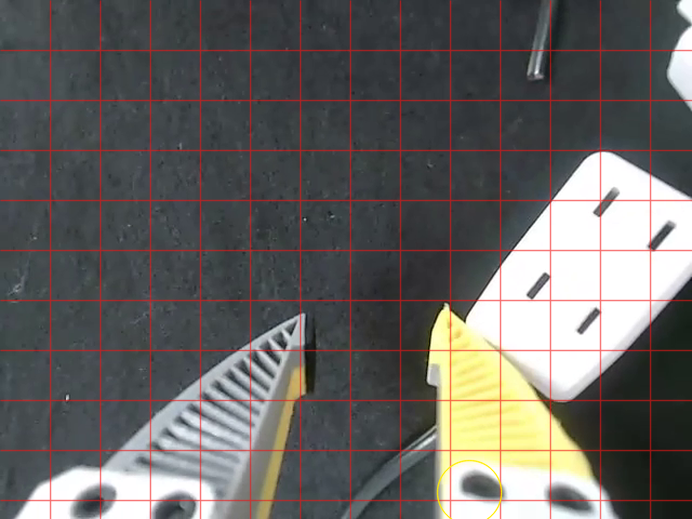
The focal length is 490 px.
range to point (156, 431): 0.081m
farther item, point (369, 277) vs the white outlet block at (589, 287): Point (369, 277)
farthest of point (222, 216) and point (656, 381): Point (222, 216)
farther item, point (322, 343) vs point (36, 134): Point (36, 134)
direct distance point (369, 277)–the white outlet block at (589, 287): 0.046m
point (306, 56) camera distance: 0.123m
